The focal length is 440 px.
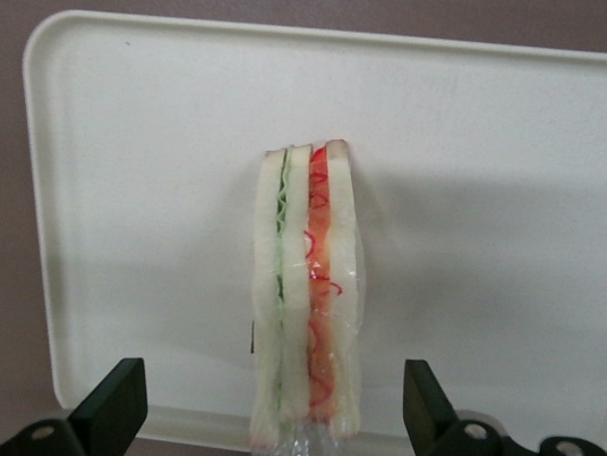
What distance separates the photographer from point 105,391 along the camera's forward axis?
0.124 meters

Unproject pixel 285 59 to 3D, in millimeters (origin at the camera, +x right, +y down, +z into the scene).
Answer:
(-9, -90, 234)

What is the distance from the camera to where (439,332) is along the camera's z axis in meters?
0.270

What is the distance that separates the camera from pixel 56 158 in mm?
261

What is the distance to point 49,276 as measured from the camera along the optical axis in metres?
0.279

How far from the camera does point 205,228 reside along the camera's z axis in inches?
10.45

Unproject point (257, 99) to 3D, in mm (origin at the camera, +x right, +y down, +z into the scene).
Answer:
(-25, -71, 241)

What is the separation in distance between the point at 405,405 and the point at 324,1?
0.194 meters

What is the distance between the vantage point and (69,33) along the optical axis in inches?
9.48

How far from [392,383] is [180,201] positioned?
0.176 meters

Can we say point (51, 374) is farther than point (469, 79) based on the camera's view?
Yes

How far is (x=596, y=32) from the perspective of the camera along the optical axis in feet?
0.708

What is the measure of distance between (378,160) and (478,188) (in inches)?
2.28

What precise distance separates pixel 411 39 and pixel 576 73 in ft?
0.286

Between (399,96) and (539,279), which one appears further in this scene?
(539,279)

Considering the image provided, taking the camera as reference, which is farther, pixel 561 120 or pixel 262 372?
pixel 561 120

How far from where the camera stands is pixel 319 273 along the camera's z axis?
0.621ft

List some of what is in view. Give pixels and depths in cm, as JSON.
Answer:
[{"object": "tray", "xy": [512, 174], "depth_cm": 23.9}]
